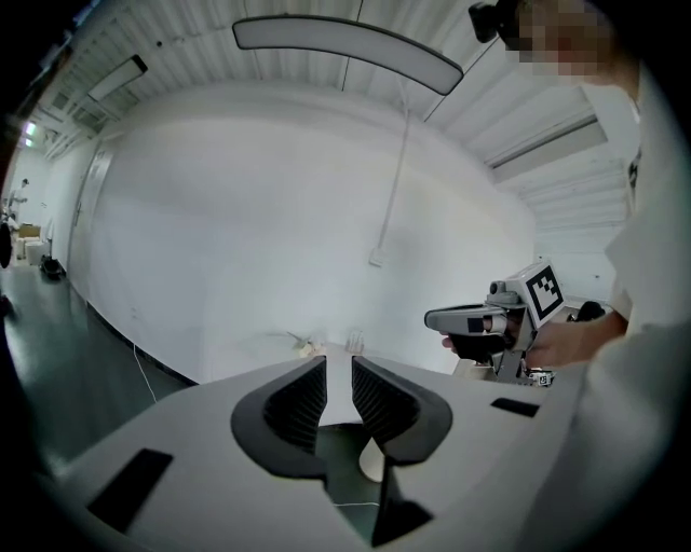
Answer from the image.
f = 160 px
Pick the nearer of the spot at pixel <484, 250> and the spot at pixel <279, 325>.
the spot at pixel <279, 325>
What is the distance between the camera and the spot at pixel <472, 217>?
111.2 cm
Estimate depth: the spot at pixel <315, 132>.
90.6 cm
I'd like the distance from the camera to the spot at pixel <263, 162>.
87.3 cm
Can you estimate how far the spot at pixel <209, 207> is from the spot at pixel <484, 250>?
210.3 cm
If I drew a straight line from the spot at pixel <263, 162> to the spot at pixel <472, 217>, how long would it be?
161.9 cm
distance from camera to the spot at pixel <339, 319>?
98.1 cm
